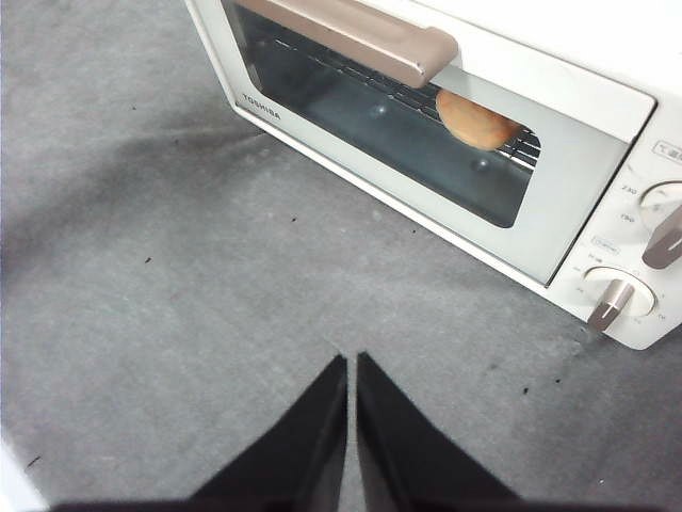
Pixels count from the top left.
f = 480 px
[INFO] farther one between pixel [377, 121] and pixel [74, 85]: pixel [74, 85]
[INFO] pixel [159, 83] ↔ pixel [547, 371] distance: 45 centimeters
[INFO] farther from viewpoint pixel [289, 19] vs pixel [47, 351]: pixel [47, 351]
[INFO] viewer distance to pixel [159, 83]: 49 centimeters
